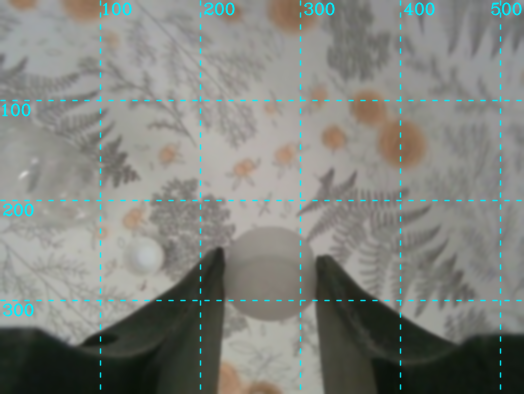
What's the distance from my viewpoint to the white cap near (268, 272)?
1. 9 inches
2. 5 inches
2
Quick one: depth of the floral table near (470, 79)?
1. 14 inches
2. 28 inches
1
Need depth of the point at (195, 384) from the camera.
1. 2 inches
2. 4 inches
2
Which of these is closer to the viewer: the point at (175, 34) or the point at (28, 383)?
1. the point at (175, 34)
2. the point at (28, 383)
2
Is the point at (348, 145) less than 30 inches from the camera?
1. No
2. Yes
2
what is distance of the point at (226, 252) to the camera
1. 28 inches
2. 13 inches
2
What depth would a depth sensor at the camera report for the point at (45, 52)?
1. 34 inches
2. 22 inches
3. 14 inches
3
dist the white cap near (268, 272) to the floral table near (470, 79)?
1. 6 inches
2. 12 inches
2
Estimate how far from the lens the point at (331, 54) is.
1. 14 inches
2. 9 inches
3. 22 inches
1
